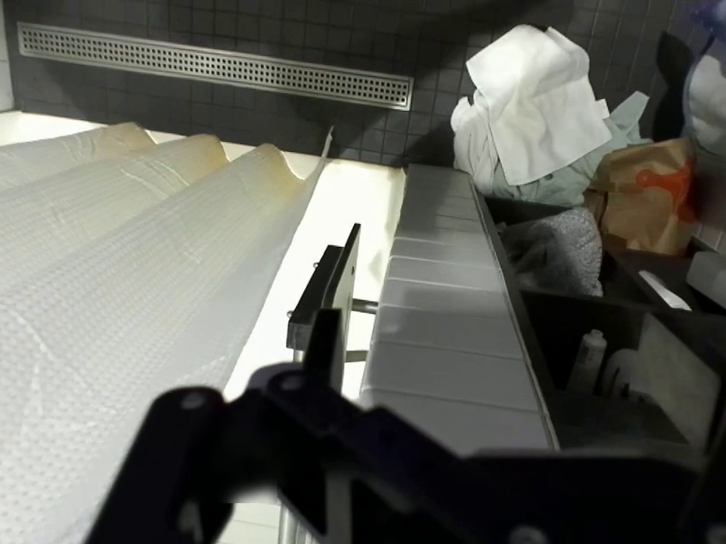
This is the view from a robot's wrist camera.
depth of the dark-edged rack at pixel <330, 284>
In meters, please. The depth is 0.699 m.
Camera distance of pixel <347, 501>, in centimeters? Around 9.9 cm.
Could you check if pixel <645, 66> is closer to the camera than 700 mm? No.
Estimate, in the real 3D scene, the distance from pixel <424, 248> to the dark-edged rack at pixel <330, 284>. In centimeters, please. Estimated: 13.6 cm.
